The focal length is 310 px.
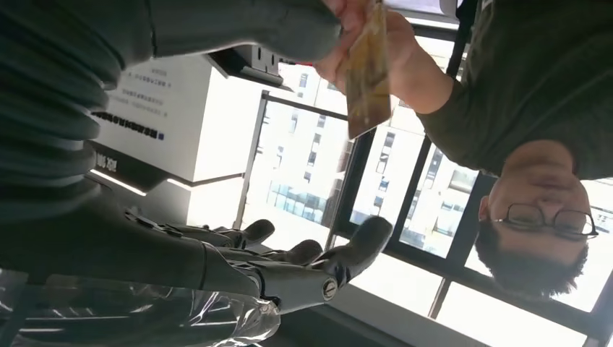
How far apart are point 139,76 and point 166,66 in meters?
0.333

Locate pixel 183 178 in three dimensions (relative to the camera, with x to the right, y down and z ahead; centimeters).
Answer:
(-121.7, 0.4, 311.1)

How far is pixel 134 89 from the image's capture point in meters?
3.189

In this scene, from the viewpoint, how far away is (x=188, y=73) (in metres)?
3.016

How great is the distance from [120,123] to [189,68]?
39.14 inches

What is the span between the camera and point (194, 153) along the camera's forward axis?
10.027ft

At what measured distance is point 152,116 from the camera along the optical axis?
3145 millimetres

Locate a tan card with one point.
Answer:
[367,80]

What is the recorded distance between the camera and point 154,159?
3184 mm

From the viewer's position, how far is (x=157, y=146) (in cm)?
315.7

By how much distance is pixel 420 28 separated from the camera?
125.85 inches

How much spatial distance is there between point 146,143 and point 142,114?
29.8cm

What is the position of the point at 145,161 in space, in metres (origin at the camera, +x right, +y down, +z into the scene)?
(-1.660, -0.169, 3.216)

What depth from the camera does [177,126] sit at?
3082 millimetres
